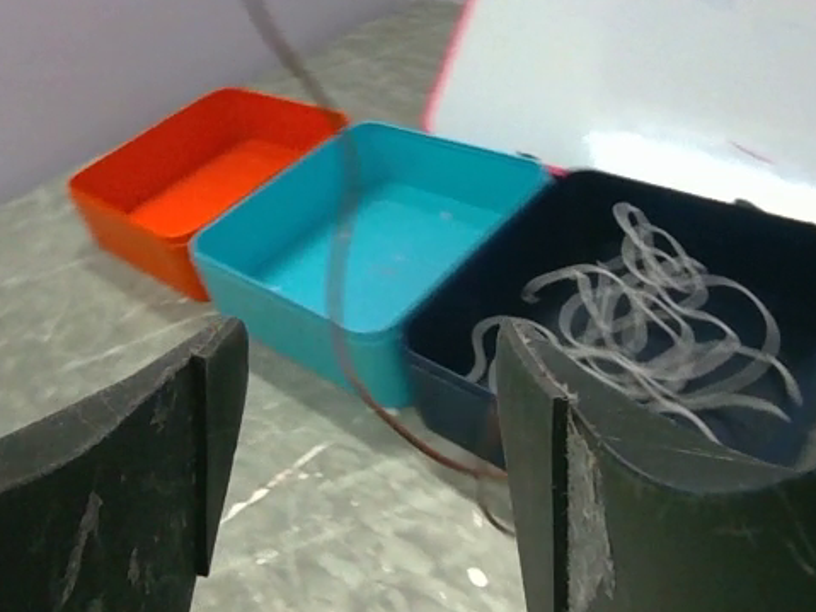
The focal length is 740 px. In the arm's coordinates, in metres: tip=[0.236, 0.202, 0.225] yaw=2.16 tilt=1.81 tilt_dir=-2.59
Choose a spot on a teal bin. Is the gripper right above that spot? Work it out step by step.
Teal bin: at (442, 190)
Going straight down, the gripper lands: below the image
Error right in the image ≈ -0.001 m
Error up in the image ≈ 0.380 m
Image right, in the arm's axes = (cos(yaw), sin(yaw)) = (cos(2.16), sin(2.16)) = (-0.556, 0.831)
Image up, in the arm's axes = (-sin(yaw), cos(yaw)) = (-0.831, -0.556)
Move = error right × image right + error up × image up = -0.001 × (-0.556, 0.831) + 0.380 × (-0.831, -0.556) = (-0.315, -0.212) m
Goal = tip + move = (0.236, 0.202) + (-0.315, -0.212) = (-0.079, -0.010) m
Distance to move = √((-0.315)² + (-0.212)²) = 0.380 m
Lined up (within 0.02 m)? 0.380 ≥ 0.02, so no
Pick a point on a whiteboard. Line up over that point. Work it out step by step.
Whiteboard: at (784, 24)
Going straight down, the gripper lands: below the image
Error right in the image ≈ 0.226 m
Error up in the image ≈ 0.338 m
Image right, in the arm's axes = (cos(yaw), sin(yaw)) = (cos(2.16), sin(2.16)) = (-0.556, 0.831)
Image up, in the arm's axes = (-sin(yaw), cos(yaw)) = (-0.831, -0.556)
Move = error right × image right + error up × image up = 0.226 × (-0.556, 0.831) + 0.338 × (-0.831, -0.556) = (-0.407, 0.000) m
Goal = tip + move = (0.236, 0.202) + (-0.407, 0.000) = (-0.171, 0.202) m
Distance to move = √((-0.407)² + 0.000²) = 0.407 m
Lined up already (within 0.02 m)? 0.407 ≥ 0.02, so no
